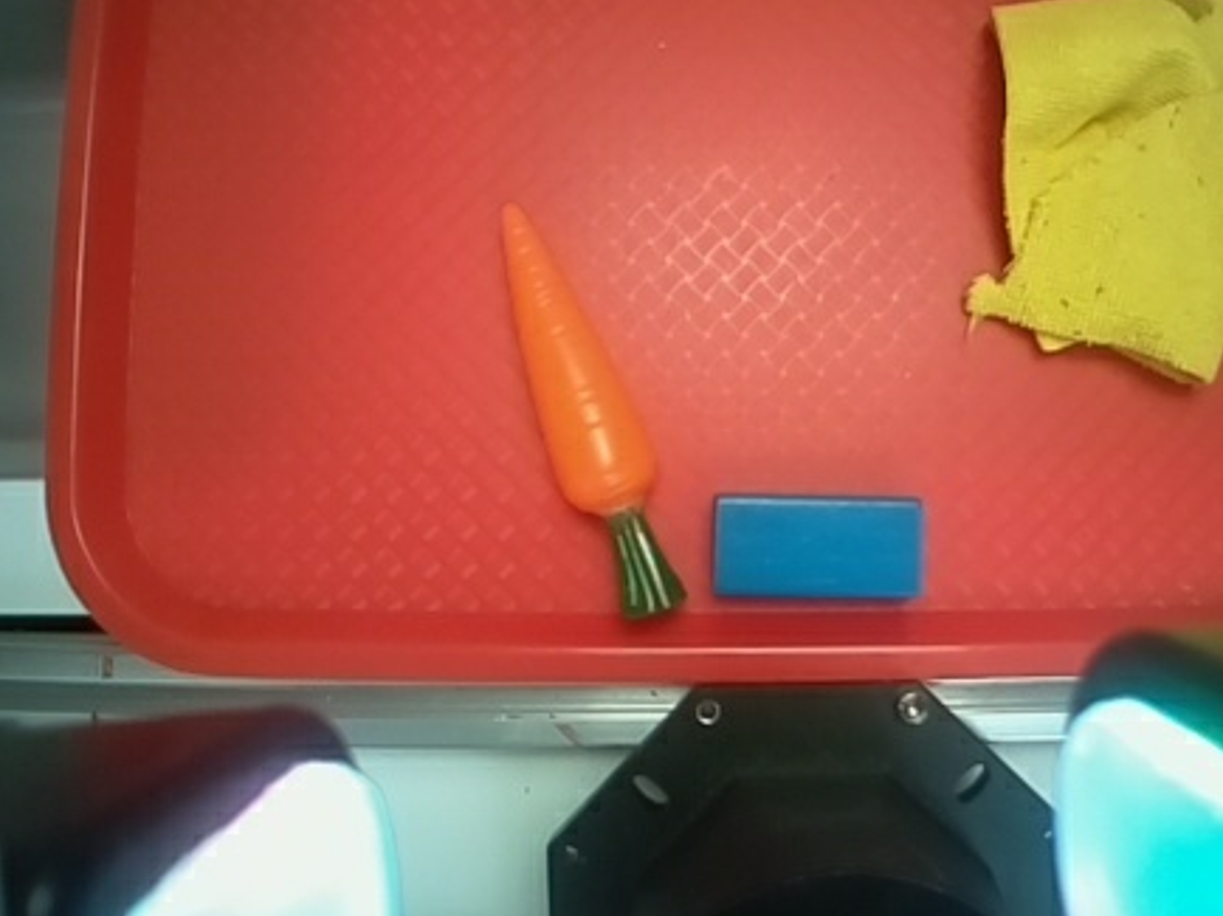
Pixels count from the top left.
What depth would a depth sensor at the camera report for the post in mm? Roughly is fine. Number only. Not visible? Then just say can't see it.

can't see it

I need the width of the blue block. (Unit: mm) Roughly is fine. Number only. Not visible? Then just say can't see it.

30

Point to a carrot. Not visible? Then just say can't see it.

<573, 393>

